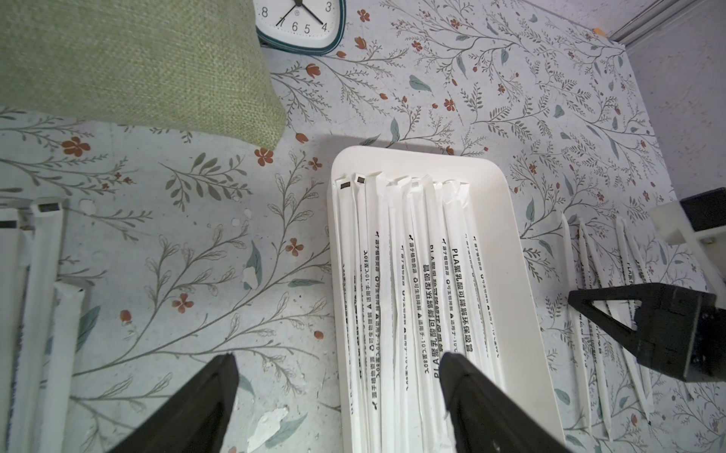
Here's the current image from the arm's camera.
Question: how far left-right is the floral-print table cover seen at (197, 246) relative to the hand
Answer: 10.8 centimeters to the left

Question: How far apart sideways are the gripper tips and the clock, and in what direction?
Answer: 4.2 centimeters to the left

Question: Please say if the green pillow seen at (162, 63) is on the left or right of the tool.
Answer: left

Question: By how much should the gripper move forward to bring its tips level with the floral-print table cover?
Answer: 9.7 centimeters

Question: Would the clock remain out ahead of the end effector after it moves 29 centimeters forward? (Y/N)
Answer: N

Question: In the robot's wrist image, does the tool tip move up or down to aim at the green pillow?
Answer: up

